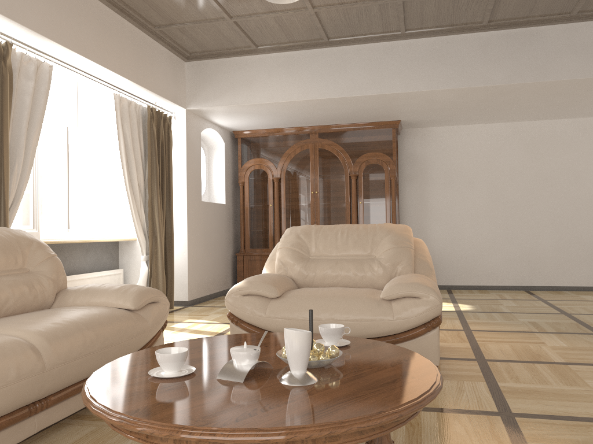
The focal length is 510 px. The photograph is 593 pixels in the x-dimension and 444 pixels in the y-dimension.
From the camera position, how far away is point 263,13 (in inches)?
189

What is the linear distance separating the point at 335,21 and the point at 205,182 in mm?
2976

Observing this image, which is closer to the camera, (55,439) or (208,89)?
(55,439)

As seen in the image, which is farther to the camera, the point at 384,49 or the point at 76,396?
the point at 384,49

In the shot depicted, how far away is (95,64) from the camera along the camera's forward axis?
437 centimetres

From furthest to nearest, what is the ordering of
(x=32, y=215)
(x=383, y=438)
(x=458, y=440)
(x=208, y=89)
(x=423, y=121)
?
(x=423, y=121) → (x=208, y=89) → (x=32, y=215) → (x=458, y=440) → (x=383, y=438)

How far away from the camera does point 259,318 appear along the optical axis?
10.1 feet

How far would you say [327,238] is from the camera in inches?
145

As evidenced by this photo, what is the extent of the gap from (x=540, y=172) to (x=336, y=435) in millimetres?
6610

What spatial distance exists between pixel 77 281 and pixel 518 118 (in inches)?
226

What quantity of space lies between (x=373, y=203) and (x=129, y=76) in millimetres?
3512

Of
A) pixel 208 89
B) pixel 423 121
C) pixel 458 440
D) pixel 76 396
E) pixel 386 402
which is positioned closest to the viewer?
pixel 386 402

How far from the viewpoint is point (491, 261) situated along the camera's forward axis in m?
7.07

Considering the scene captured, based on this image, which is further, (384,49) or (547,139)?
(547,139)

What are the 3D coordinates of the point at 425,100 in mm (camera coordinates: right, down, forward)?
(1453, -1368, 5791)

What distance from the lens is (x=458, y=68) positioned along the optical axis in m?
5.29

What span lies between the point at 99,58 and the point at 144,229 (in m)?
1.79

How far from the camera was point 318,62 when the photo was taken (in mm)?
5636

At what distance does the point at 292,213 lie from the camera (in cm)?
717

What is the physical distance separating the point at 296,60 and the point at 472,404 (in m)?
4.27

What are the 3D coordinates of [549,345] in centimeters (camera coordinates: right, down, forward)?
(182, 89, 369)

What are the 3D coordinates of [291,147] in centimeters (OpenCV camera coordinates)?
(-7, -104, 717)

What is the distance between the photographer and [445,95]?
5552 millimetres
